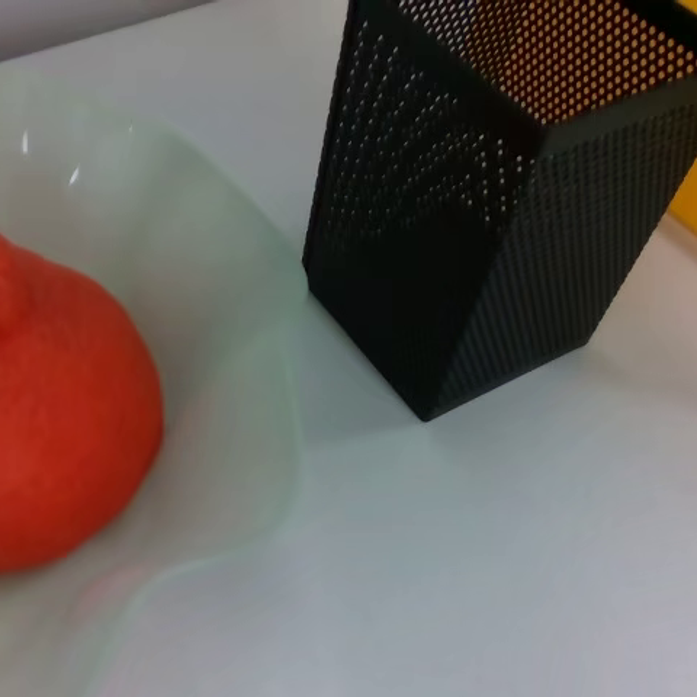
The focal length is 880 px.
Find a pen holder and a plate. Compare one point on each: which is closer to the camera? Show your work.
Pen holder: pixel (511, 141), depth ~ 20.1 cm
Plate: pixel (89, 185), depth ~ 27.8 cm
Depths: 20.1 < 27.8
Answer: pen holder
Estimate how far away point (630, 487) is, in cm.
26.8
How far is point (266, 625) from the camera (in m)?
0.231
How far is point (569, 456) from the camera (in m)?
0.273
